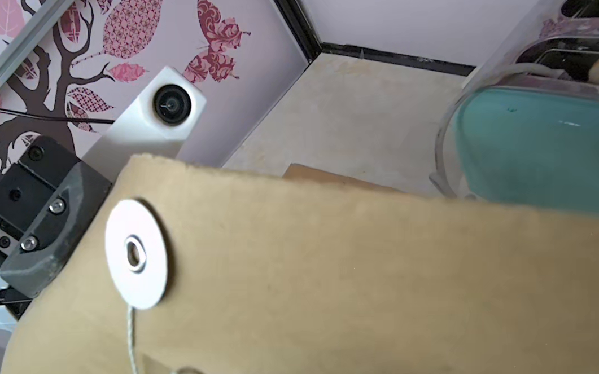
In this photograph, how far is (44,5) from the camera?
1.805 ft

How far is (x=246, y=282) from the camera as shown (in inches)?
2.95

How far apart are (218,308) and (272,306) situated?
14 millimetres

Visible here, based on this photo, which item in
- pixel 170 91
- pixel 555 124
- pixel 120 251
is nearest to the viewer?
pixel 120 251

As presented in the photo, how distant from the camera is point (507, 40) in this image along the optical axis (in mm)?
427

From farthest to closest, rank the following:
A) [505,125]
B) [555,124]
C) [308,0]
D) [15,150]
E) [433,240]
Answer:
[308,0]
[15,150]
[505,125]
[555,124]
[433,240]

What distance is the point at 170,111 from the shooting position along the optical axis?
202 millimetres

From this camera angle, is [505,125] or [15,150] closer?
[505,125]

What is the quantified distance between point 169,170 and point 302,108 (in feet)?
2.469

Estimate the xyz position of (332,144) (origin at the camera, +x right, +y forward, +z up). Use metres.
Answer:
(0.048, 0.720, 0.072)

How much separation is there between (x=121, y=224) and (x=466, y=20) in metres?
0.672

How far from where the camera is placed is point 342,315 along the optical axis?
0.223 ft

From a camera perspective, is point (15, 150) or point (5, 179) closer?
point (5, 179)

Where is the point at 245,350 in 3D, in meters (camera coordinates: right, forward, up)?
(-0.012, 0.078, -0.031)

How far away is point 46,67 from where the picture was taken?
23.51 inches

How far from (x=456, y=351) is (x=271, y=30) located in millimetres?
891

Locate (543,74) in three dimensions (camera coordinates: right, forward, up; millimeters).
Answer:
(190, 375, 86)

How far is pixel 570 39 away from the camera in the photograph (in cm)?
37.7

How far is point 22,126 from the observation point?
600mm

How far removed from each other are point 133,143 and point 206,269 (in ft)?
0.495

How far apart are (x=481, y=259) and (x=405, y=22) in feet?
2.422

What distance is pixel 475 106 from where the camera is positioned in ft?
1.304

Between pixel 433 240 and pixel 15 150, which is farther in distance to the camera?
pixel 15 150
